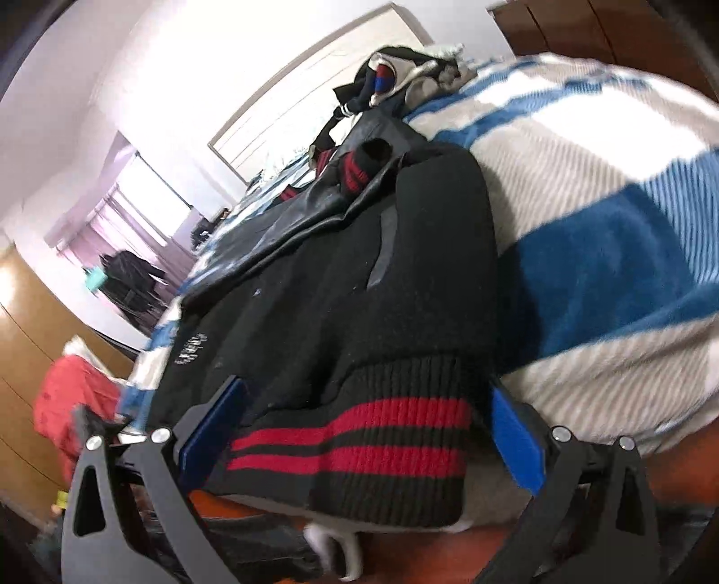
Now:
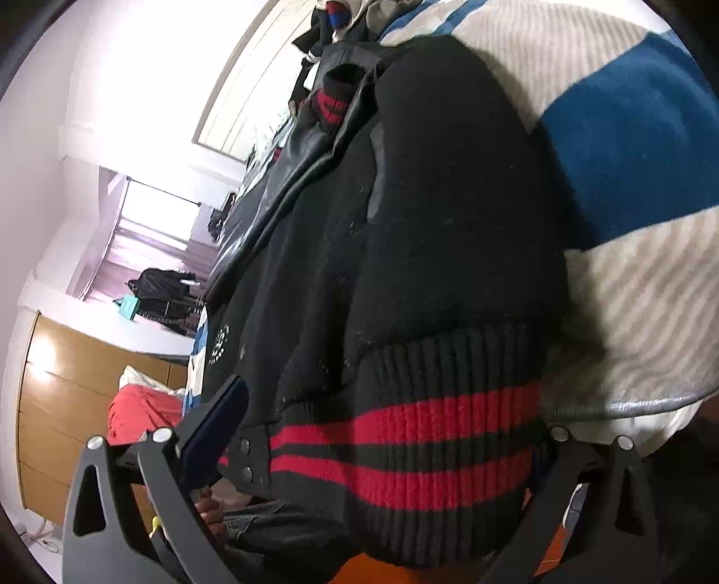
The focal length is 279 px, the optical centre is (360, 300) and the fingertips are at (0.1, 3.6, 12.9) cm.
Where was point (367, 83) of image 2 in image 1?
[391, 167]
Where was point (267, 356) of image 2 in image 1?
[249, 372]
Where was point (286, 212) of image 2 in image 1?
[286, 253]
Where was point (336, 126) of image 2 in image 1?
[353, 194]
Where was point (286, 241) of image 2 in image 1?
[284, 279]
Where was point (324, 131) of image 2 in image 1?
[342, 194]
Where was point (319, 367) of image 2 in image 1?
[307, 384]
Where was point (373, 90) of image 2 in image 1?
[395, 177]
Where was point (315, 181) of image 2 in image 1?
[320, 234]
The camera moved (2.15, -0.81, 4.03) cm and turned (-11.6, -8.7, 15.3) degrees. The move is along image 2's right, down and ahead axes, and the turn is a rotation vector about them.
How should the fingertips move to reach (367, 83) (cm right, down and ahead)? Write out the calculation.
In image 1: (391, 167)
Lens distortion: too large to triangulate
Depth ≈ 20.5 cm
Right of the camera ≈ 0.7 cm
Down from the camera ≈ -20.8 cm
Offset = (right, down, depth) - fingertips = (0.7, -20.8, 20.5) - (0.1, 3.6, 12.9) = (0.6, -24.4, 7.6) cm
Would closing now pinch that exact spot? no
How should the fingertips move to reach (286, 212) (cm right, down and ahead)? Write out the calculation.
In image 1: (286, 253)
Lens distortion: small
With the camera's turn undone = (286, 253) rotated by (11.6, 8.7, -15.3) degrees = (310, 212)
Parallax in x = 310 - 286 = 24 px
Pixels from centre = 310 - 360 = -50 px
Depth = (focal length * move right - pixels from centre * move ahead) / parallax = (279 * 2.15 - (-50) * 4.03) / 24 = (599.85 - (-201.5)) / 24 = 801.35 / 24 = 33.4 cm
Right of the camera ≈ -9.3 cm
Down from the camera ≈ -11.3 cm
Offset = (right, down, depth) - fingertips = (-9.3, -11.3, 33.4) - (0.1, 3.6, 12.9) = (-9.4, -14.9, 20.5) cm
Would closing now pinch that exact spot? no
